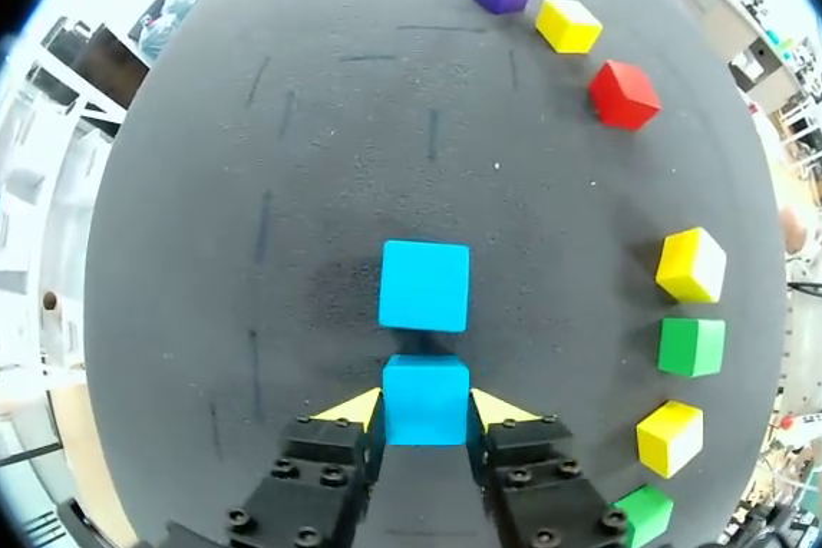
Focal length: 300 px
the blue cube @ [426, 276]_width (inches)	1
